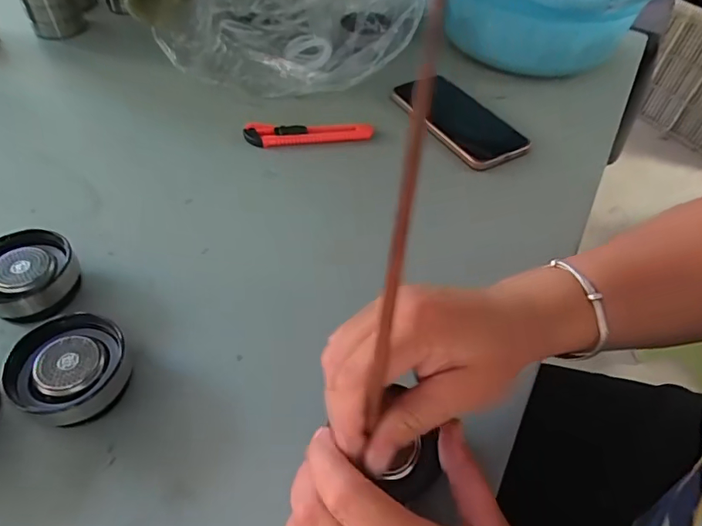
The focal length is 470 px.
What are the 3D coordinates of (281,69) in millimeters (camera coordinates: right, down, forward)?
(-85, -235, 569)

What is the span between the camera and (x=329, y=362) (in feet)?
0.821

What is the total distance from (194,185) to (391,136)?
0.212 m

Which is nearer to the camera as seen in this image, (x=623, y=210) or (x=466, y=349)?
(x=466, y=349)

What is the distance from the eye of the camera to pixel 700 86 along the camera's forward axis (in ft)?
5.462

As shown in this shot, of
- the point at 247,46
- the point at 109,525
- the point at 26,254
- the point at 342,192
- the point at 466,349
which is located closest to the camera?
the point at 466,349

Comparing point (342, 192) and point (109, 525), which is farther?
point (342, 192)

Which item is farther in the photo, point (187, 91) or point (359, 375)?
point (187, 91)

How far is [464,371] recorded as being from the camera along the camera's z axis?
237 mm

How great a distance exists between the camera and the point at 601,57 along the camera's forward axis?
591 mm

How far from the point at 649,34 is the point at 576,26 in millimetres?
293

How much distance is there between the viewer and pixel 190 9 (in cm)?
60.5

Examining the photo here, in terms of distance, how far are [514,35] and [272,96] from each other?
29.1cm

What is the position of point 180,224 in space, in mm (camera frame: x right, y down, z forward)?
(-153, -35, 420)

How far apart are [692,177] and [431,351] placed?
1.860 metres

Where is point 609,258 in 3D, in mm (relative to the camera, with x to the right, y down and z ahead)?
(174, -3, 315)

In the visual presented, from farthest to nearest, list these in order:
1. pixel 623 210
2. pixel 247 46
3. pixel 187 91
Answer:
pixel 623 210 → pixel 247 46 → pixel 187 91

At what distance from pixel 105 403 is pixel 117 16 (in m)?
0.625

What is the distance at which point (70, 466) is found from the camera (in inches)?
10.94

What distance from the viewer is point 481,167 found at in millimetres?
477

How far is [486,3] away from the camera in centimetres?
53.0

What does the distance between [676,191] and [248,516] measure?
1846 mm

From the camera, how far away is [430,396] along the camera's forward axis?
9.23 inches
